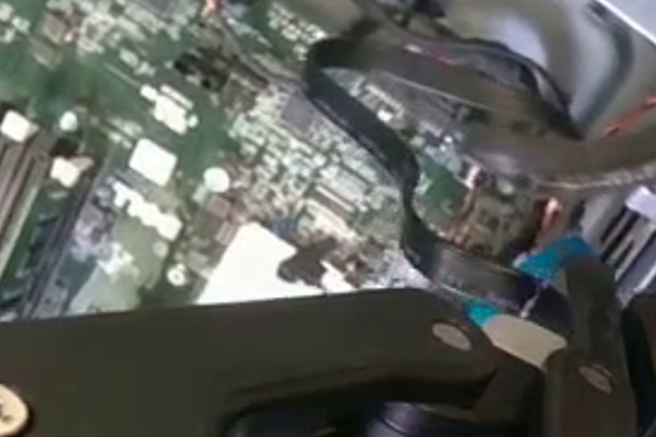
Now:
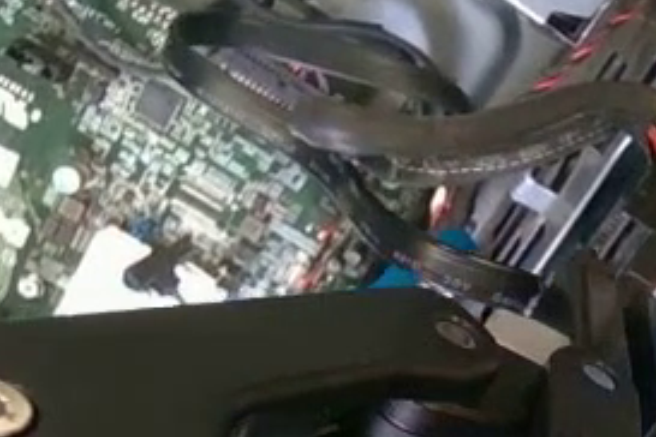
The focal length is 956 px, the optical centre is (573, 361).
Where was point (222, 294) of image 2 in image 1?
[341, 288]
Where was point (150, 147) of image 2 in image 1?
[291, 152]
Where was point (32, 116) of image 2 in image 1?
[189, 122]
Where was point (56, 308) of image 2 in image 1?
[198, 297]
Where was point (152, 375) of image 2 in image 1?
on the gripper
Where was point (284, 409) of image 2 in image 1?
on the gripper
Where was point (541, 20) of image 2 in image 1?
out of view
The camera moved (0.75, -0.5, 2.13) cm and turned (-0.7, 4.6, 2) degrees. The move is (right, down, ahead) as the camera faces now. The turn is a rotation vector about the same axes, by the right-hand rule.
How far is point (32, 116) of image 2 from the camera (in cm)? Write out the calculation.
Match in image 1: (189, 122)
Lens distortion: too large to triangulate
Estimated depth ≈ 29.6 cm
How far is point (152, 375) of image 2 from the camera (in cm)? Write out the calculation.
Match in image 1: it moves with the camera, so can't triangulate
Estimated depth ≈ 8.2 cm
